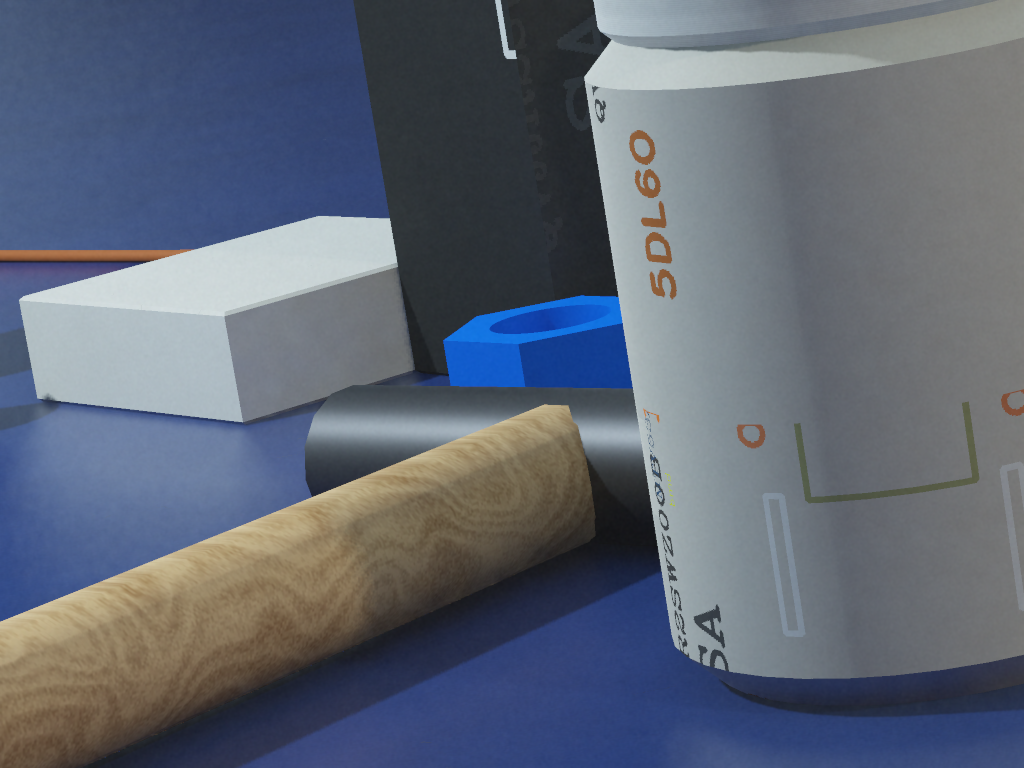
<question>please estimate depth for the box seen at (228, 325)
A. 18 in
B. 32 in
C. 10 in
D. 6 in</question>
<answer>B</answer>
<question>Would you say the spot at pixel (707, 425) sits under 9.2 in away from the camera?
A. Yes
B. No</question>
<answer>B</answer>
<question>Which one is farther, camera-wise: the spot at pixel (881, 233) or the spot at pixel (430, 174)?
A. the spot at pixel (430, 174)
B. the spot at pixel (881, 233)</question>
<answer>A</answer>
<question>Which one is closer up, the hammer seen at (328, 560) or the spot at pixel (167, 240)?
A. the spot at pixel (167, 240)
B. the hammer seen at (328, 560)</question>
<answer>B</answer>
